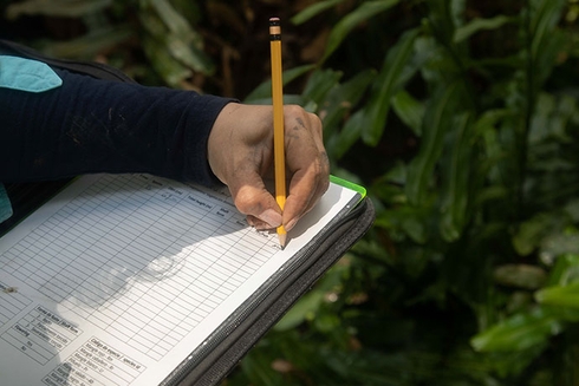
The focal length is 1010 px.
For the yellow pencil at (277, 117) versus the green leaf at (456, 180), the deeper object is the green leaf.
